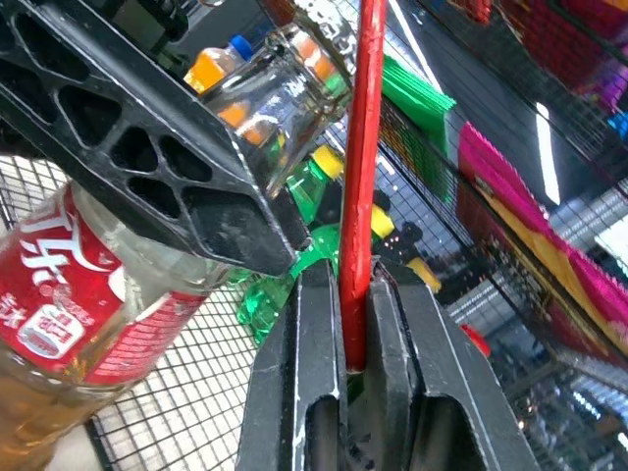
Between point (189, 211) and point (213, 127), how far is it? (Unit: cm)
=> 1.7 centimetres
I need the actual distance from point (107, 71) to the opener seen at (361, 176), not the on-screen one. (Unit: cm)
=> 5.0 centimetres
What's the z-distance of point (337, 27) from the camera? (Unit: cm)
=> 9.6 centimetres
Find the depth of the opener seen at (361, 176). (Unit: cm)
=> 7.9 centimetres
Along the viewing direction, how far away is point (213, 127)? (Unit: cm)
=> 7.2 centimetres
